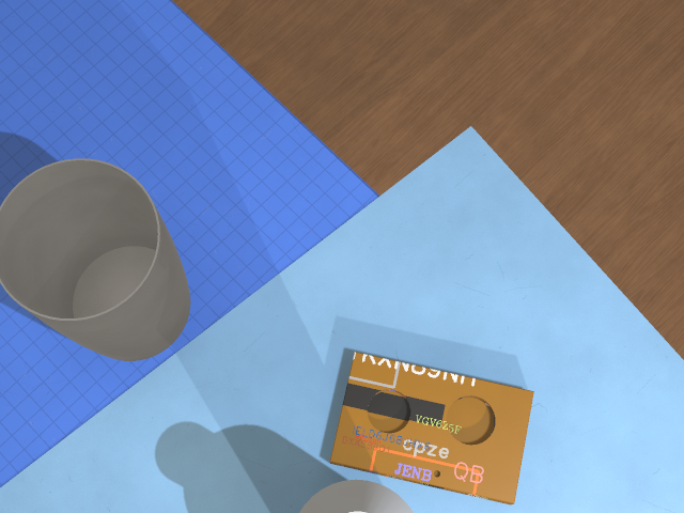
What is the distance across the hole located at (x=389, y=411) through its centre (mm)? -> ~27 millimetres
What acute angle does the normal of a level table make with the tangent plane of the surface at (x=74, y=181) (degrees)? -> ~0°
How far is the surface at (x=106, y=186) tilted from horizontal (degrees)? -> ~89°
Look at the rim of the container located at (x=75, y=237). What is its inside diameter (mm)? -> ~84 millimetres
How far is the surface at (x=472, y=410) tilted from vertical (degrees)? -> ~90°
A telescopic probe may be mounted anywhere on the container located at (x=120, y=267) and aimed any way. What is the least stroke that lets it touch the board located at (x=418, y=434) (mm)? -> ~108 millimetres
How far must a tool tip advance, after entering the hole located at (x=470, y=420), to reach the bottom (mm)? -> ~7 millimetres
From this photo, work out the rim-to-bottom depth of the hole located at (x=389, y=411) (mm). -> ~6 millimetres
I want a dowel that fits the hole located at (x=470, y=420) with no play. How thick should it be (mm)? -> ~30 millimetres
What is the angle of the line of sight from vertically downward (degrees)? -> ~16°
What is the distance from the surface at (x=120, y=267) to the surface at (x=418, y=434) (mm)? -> ~218 millimetres
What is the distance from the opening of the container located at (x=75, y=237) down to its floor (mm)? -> ~139 millimetres
